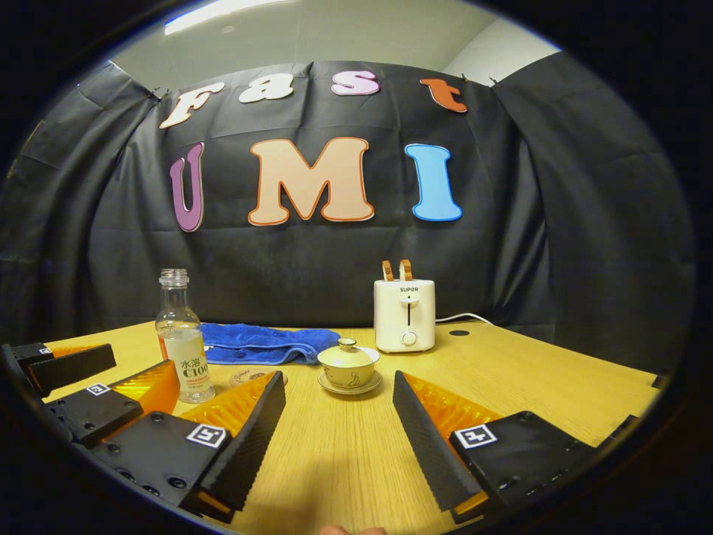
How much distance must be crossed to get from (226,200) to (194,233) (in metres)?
0.166

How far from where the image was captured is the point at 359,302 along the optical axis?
715 millimetres

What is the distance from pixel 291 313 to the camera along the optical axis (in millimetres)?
712

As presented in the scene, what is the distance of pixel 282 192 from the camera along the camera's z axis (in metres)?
0.646

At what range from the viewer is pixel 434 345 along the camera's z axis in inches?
20.45

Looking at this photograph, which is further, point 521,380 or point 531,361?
point 531,361

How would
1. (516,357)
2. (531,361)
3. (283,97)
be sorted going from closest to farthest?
1. (531,361)
2. (516,357)
3. (283,97)

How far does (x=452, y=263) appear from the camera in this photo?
0.690 meters

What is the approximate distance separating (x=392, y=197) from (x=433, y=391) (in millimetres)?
659

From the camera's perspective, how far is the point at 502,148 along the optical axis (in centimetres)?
68.2

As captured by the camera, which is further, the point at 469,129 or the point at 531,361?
the point at 469,129

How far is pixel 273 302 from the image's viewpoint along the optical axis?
2.297ft

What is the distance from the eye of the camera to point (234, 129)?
630 mm

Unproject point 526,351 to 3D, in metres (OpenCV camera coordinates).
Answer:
(0.368, 0.199, 0.380)

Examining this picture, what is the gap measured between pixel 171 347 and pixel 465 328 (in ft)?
2.327

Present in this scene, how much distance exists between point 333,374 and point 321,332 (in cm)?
23.4

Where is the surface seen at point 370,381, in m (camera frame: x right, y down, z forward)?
(0.022, 0.190, 0.310)

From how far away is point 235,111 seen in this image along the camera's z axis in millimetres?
630

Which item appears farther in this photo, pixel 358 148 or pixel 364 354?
pixel 358 148

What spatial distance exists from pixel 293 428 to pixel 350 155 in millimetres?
760

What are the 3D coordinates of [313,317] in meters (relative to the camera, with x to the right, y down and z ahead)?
(-0.134, 0.179, 0.720)

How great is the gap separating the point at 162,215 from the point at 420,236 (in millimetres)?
905

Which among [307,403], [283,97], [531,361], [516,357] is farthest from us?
[283,97]
